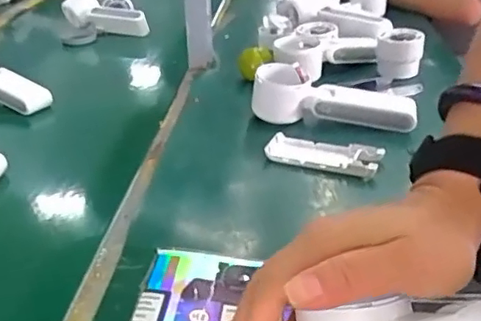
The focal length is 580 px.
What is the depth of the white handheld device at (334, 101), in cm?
60.7
